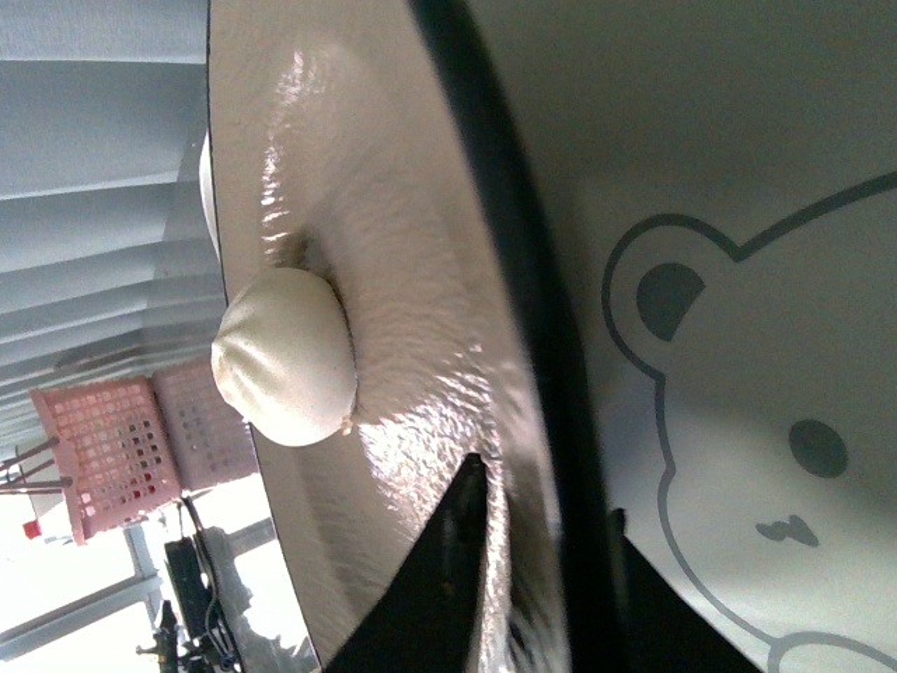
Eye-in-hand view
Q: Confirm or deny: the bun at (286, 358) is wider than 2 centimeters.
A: yes
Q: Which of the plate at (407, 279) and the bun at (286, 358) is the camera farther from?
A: The bun is more distant.
